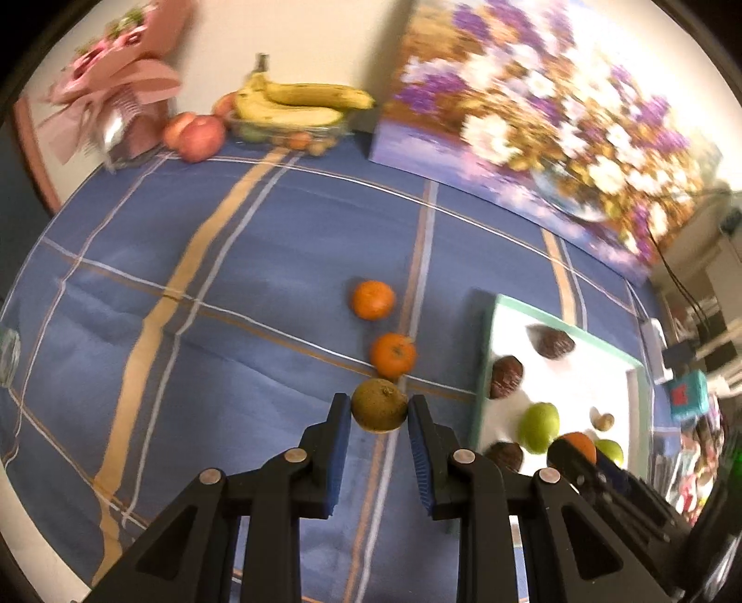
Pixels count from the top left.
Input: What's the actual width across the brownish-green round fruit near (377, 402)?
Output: 25mm
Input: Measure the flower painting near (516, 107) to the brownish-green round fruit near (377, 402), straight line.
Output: 402mm
